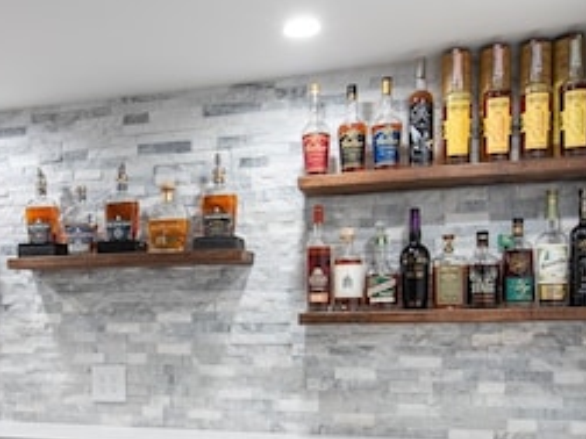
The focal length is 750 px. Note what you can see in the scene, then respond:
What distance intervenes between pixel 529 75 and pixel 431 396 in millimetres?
1180

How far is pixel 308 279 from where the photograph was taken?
2953mm

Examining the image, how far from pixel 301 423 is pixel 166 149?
4.18 ft

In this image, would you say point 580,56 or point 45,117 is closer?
point 580,56

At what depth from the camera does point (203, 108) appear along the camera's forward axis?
3213 millimetres

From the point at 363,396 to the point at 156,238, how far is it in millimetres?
1030

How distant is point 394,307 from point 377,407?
16.2 inches

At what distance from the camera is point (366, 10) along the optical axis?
258 centimetres

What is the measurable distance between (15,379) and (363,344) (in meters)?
1.56

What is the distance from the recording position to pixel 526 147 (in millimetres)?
2823

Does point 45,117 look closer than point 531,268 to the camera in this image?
No

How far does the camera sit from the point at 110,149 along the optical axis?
328 cm

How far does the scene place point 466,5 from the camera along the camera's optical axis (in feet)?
8.54

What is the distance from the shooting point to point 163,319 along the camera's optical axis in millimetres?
3136

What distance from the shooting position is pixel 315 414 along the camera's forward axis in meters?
2.97

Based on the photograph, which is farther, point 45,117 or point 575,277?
point 45,117

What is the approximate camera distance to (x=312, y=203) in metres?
3.08

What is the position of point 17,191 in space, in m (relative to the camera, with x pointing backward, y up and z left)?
(-3.33, 0.13, 1.26)

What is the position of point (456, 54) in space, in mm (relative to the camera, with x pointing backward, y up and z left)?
(-2933, 565, -553)

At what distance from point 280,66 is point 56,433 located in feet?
5.51

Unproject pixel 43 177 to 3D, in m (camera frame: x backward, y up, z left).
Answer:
(-3.26, 0.19, 1.11)
